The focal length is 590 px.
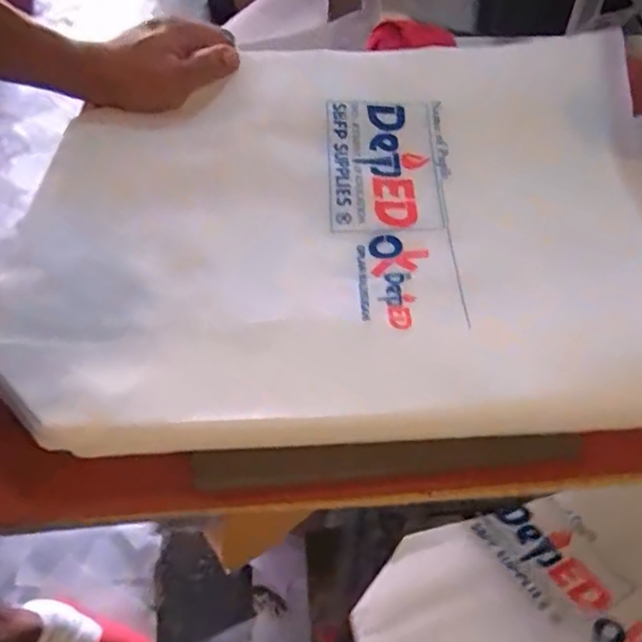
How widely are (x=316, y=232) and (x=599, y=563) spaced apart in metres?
0.364

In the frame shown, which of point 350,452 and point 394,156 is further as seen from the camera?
point 394,156

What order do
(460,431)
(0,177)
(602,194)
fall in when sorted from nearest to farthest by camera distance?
(460,431) < (602,194) < (0,177)

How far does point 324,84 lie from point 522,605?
458 mm

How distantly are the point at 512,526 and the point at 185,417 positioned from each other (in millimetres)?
342

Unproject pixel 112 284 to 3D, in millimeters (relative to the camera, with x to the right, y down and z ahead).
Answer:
(-131, -25, 408)

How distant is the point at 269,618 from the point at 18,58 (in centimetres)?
94.2

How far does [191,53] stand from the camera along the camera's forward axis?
502mm

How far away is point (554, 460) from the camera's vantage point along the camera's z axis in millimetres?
343

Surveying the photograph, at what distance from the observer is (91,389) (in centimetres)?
35.8

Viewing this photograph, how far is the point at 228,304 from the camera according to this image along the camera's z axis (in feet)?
1.288

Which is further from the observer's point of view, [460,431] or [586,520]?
[586,520]

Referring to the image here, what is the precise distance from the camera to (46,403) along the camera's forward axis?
0.352 metres

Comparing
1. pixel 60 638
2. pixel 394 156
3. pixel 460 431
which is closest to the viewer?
pixel 460 431

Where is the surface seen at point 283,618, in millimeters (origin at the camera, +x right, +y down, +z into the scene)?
(-58, 529, 1094)

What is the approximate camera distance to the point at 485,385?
1.132 ft

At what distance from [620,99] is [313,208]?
0.265 metres

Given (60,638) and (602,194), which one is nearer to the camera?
(602,194)

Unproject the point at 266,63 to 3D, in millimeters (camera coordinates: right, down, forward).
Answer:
(-44, -224, 519)

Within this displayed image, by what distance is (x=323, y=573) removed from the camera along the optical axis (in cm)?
75.2

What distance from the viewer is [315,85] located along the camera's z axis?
0.505 m

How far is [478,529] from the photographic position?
0.540 m

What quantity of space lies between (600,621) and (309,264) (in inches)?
13.86
